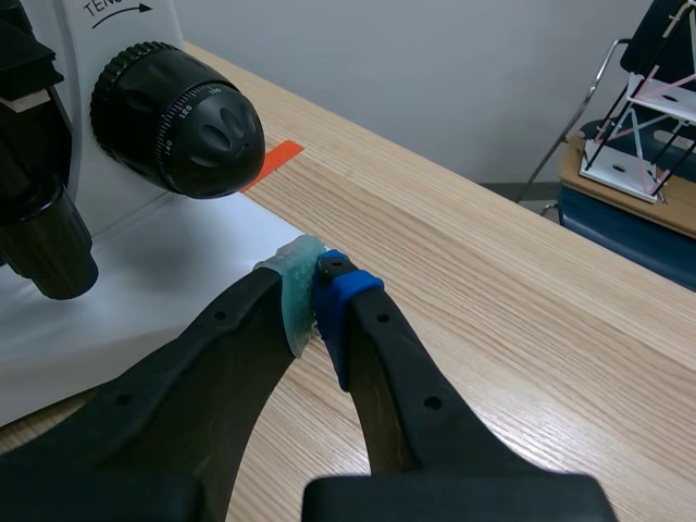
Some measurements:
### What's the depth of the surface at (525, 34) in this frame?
100.1 centimetres, roughly.

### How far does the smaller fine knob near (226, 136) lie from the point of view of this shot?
The depth is 16.4 centimetres.

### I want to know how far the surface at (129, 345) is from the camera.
Its depth is about 20.7 centimetres.

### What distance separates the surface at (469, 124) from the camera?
120.3 centimetres or so.

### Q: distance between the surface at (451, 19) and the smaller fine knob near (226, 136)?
That's roughly 99.9 centimetres.

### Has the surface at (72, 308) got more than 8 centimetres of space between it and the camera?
yes

